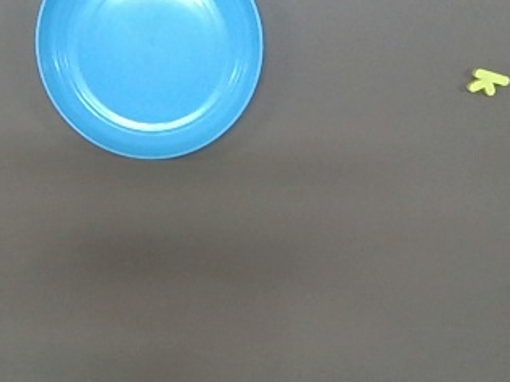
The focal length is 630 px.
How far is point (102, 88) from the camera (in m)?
0.57
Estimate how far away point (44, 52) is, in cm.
54.7
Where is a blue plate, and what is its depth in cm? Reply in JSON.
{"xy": [149, 41], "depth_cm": 56.0}
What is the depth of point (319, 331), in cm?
63.8
